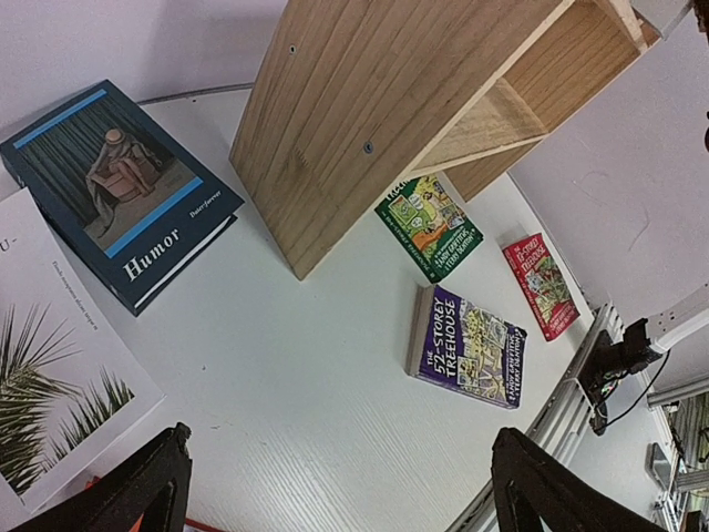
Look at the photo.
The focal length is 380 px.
[request] Between the Humor book near (x=122, y=200) and the palm-leaf book near (x=57, y=377), which sits closer to the tool tip?
[reply] the palm-leaf book
